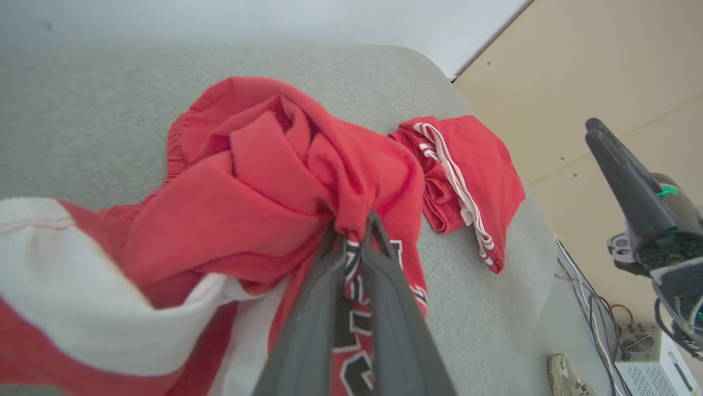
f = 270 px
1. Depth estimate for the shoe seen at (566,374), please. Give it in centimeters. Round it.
74 cm
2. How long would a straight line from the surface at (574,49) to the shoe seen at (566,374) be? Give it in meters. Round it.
1.09 m
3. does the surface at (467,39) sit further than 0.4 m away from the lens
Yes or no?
Yes
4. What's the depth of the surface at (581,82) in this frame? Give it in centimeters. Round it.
94 cm
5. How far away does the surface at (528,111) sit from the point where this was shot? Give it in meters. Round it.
1.09 m
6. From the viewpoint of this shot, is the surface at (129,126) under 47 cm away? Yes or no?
Yes
